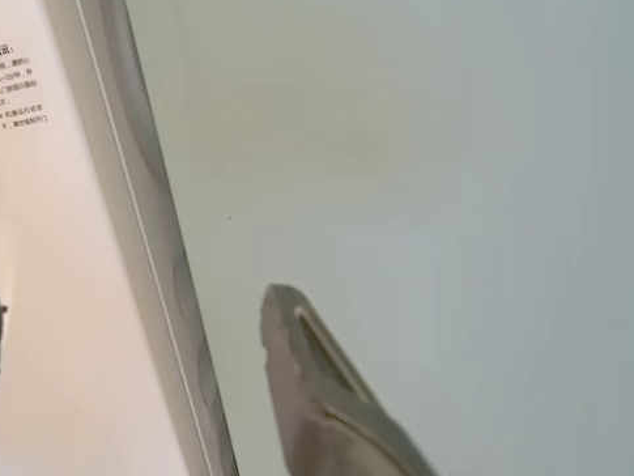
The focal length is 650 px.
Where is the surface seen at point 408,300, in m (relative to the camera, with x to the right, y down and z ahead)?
(0.052, 0.038, 0.425)

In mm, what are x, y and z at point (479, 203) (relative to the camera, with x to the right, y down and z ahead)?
(86, -20, 395)

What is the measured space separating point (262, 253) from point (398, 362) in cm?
12.0

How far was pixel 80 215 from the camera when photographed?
14.43 inches

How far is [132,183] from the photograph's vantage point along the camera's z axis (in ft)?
1.23

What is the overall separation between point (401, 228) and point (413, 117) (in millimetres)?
68

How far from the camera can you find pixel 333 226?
393mm

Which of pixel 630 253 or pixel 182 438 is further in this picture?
pixel 182 438

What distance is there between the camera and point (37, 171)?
34.8cm

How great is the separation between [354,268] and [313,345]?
0.32 meters

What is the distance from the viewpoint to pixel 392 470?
0.08 m

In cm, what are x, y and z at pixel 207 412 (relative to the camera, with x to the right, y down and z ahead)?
(-8.2, 13.2, 48.8)

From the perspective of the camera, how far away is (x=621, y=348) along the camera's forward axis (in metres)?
0.46

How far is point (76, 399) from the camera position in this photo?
17.60 inches

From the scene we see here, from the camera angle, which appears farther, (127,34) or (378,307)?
(378,307)

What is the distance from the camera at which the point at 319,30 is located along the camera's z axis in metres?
0.33

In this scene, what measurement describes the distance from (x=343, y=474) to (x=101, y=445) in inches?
17.57

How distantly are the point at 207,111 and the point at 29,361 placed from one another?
22.7 cm

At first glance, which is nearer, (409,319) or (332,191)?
(332,191)

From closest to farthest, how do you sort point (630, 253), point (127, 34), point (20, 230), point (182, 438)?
point (127, 34), point (20, 230), point (630, 253), point (182, 438)

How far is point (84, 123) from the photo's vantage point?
33.9cm

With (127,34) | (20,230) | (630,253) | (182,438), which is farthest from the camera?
(182,438)

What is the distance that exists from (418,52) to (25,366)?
1.071 ft
